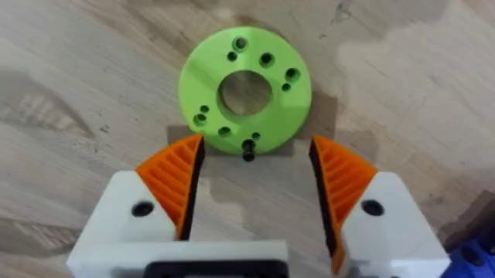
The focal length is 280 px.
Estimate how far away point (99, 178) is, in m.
0.235
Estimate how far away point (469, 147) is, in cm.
21.9
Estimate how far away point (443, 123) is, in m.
0.212
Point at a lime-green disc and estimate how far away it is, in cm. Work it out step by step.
Position in the image: (244, 49)
Endpoints: (179, 90), (311, 90)
Apparent size = 311 - 179 = 132 px
Physical size: about 8.6 cm
Depth = focal length * physical size / apparent size = 280 * 8.6 / 132 = 18.2 cm
